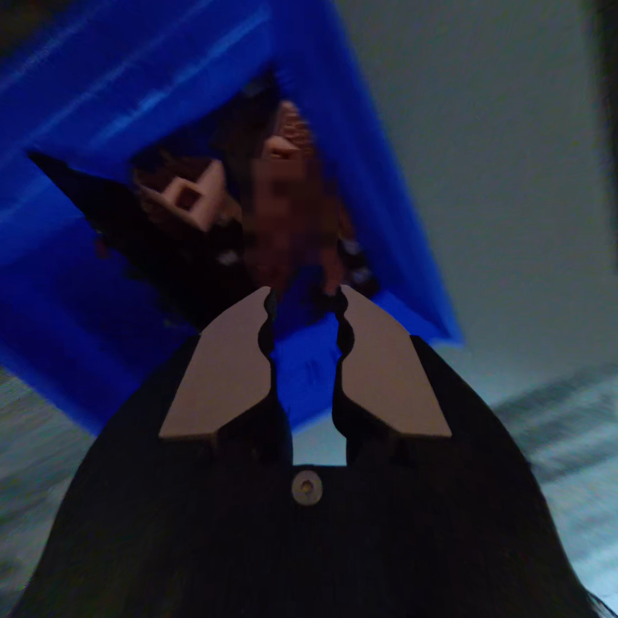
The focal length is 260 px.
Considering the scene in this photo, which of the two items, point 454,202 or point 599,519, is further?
point 599,519

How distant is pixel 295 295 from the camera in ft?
0.786

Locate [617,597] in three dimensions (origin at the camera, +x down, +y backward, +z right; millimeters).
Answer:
(1878, -1686, 2008)

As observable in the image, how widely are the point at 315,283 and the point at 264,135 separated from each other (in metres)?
0.118

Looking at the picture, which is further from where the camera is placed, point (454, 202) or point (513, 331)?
point (513, 331)

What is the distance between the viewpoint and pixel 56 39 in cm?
9.3

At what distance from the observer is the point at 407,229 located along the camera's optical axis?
132 millimetres

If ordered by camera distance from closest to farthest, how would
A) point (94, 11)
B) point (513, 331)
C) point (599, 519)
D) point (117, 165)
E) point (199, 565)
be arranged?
point (199, 565)
point (94, 11)
point (117, 165)
point (513, 331)
point (599, 519)

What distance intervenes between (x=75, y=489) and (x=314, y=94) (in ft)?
0.600

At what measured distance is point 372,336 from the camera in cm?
9.2

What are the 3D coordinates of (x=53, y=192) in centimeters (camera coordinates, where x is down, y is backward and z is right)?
(-7.2, -16.2, -15.9)

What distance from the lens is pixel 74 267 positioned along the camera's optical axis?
217 millimetres

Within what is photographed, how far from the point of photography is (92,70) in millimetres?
109

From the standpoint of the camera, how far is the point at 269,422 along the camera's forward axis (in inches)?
2.87

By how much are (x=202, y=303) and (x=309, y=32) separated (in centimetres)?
16.3

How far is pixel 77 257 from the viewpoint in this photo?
21.4 cm

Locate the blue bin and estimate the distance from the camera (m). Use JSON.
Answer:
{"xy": [100, 100], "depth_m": 0.124}

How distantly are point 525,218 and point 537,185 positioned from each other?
2.7 centimetres
